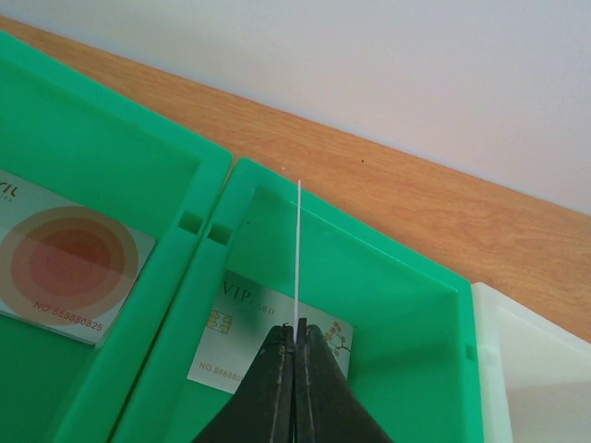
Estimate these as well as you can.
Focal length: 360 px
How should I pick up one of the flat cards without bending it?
Grip it gently by its edges
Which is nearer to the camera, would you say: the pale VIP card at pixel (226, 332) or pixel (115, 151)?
pixel (115, 151)
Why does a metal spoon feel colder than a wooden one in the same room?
Metal conducts heat away from your hand faster than wood does.
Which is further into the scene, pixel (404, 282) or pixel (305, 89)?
pixel (305, 89)
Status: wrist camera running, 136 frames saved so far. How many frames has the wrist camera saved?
136 frames
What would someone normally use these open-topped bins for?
Holding and sorting small items
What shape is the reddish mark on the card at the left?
The reddish mark is round, like a disc.
